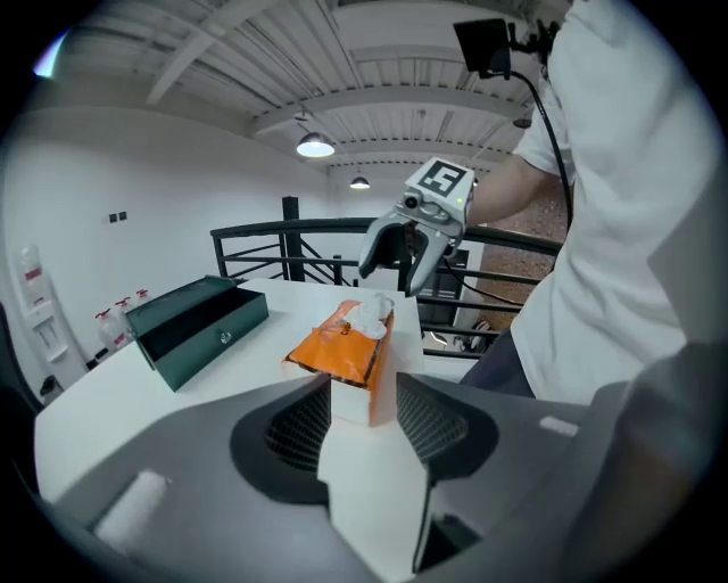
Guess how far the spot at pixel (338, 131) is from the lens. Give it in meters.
approx. 2.657 meters
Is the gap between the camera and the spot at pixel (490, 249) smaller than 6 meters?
yes
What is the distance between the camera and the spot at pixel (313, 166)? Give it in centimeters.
approx. 385.0 centimeters
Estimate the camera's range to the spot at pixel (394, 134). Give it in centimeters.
approx. 282.0 centimeters
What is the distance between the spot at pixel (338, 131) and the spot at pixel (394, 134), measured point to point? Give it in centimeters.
approx. 114.8 centimeters
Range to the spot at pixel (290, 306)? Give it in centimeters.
approx. 39.4 centimeters
